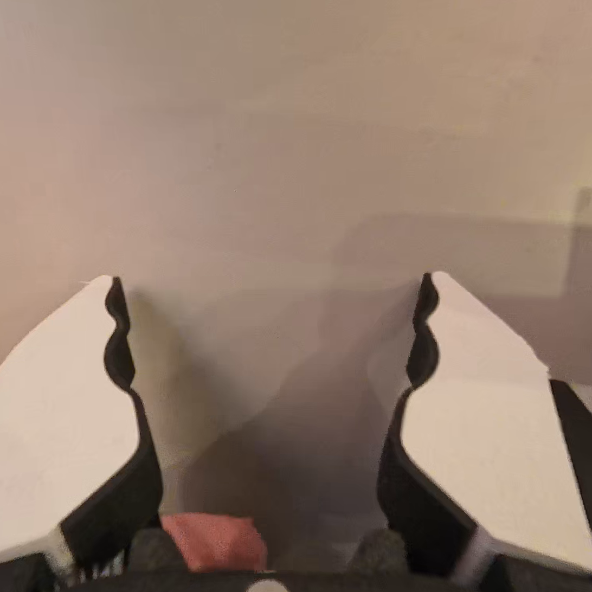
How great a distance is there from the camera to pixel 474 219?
148mm

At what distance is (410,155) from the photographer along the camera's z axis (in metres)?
0.152

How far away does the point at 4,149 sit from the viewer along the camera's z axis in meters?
0.152

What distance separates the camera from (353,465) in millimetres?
135

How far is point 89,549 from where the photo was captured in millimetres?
62

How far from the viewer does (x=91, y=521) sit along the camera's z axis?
2.40 inches

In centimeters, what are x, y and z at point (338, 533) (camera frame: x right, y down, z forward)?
(1.2, 7.2, 13.1)

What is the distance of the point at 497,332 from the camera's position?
0.330ft

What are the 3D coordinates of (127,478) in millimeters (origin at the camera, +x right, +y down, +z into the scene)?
(-27, 28, 66)

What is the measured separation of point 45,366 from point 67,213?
0.081m

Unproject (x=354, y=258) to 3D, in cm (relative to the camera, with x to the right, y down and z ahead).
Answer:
(1.9, -1.2, 14.6)

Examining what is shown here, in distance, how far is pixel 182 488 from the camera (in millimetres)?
133

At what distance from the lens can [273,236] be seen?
0.147m
